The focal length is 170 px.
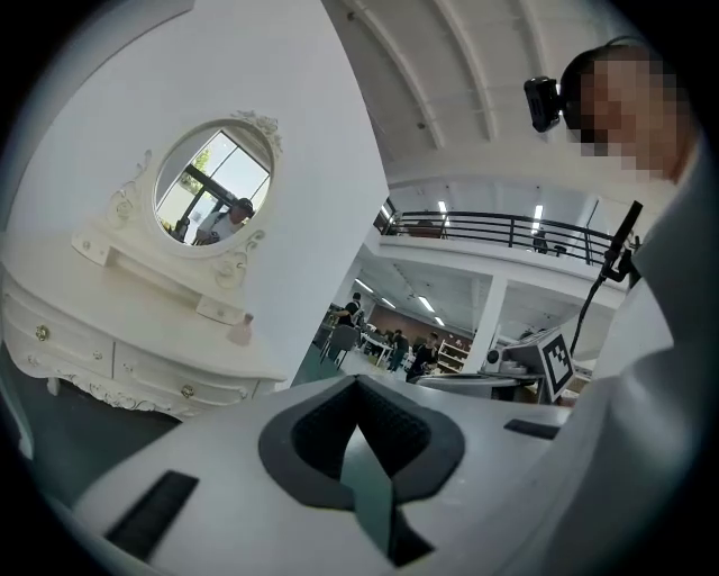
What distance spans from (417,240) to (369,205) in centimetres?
229.0

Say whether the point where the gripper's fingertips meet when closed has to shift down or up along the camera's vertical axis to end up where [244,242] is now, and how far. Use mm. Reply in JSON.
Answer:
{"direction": "up", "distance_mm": 248}

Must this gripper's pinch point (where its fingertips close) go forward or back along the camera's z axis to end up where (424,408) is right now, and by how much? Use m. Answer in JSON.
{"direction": "back", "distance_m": 0.055}

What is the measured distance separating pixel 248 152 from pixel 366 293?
5.14m

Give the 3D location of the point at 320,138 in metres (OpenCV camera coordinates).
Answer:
(-0.223, -0.836, 0.761)

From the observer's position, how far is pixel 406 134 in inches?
143.57

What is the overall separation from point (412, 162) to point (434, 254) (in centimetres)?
334.3

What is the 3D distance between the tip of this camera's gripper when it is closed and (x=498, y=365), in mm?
178

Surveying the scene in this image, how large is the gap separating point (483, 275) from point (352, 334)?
2345 millimetres

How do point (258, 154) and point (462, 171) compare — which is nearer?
point (258, 154)

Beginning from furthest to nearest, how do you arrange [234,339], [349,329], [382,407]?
1. [349,329]
2. [234,339]
3. [382,407]

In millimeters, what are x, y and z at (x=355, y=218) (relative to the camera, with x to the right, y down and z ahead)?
(-33, -471, 1113)

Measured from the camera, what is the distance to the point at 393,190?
4797 mm

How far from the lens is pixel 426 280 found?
4.19 meters

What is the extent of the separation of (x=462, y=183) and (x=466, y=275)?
2997 mm

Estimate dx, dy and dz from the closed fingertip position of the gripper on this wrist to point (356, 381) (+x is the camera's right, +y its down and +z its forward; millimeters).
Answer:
(-10, 5, -13)

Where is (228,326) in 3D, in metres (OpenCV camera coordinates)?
(-0.516, 0.154, 0.559)

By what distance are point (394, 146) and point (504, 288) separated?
15.856 feet

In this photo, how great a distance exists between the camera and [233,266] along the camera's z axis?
627 millimetres

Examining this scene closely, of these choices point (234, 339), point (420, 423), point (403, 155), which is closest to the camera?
point (420, 423)

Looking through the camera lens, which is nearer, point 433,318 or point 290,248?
point 290,248

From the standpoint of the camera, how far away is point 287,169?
69.9 cm

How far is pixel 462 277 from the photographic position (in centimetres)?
318.7

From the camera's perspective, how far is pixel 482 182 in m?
3.34

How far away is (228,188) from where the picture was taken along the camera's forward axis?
1.830 feet

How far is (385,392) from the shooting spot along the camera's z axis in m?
0.08

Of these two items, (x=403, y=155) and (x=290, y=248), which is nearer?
(x=290, y=248)
